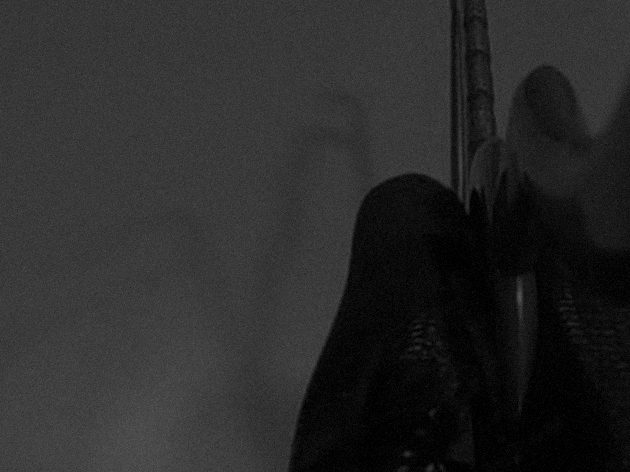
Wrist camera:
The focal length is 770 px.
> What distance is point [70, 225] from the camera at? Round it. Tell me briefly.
11 inches.
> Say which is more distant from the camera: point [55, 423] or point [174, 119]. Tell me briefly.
Point [174, 119] is further.
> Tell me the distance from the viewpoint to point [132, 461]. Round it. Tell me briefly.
8 inches, roughly.
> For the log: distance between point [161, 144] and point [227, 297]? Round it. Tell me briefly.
Just about 4 inches.
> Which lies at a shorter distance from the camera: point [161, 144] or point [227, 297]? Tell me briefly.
It's point [227, 297].
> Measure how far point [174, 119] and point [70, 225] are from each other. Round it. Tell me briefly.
I'd say 3 inches.
